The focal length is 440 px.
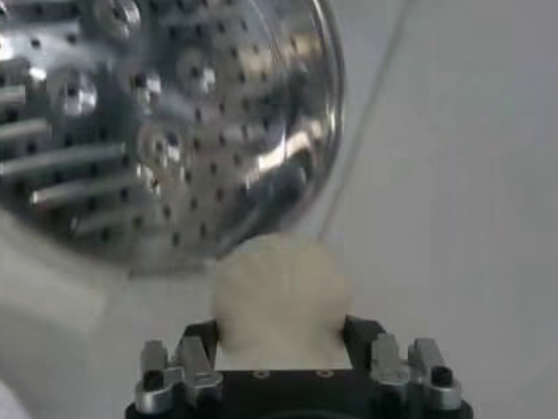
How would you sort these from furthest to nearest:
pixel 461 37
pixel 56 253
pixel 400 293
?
pixel 461 37, pixel 400 293, pixel 56 253

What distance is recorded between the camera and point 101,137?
32.2cm

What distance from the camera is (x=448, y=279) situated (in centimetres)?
42.1

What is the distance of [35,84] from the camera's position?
0.30 meters

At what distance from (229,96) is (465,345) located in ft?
0.96

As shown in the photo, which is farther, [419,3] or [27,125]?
[419,3]

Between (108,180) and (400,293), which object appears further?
(400,293)

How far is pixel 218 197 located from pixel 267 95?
4.14 inches

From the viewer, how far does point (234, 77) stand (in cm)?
38.8

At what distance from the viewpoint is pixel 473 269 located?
1.339 feet

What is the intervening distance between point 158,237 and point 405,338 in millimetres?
249

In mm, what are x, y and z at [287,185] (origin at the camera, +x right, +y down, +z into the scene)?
(6, -19, 354)

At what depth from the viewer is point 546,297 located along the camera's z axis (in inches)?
13.71

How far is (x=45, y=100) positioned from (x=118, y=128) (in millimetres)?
52

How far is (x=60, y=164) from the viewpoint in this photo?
0.30m

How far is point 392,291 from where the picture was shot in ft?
1.52

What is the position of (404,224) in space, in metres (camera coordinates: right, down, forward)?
(0.142, 0.017, 0.506)
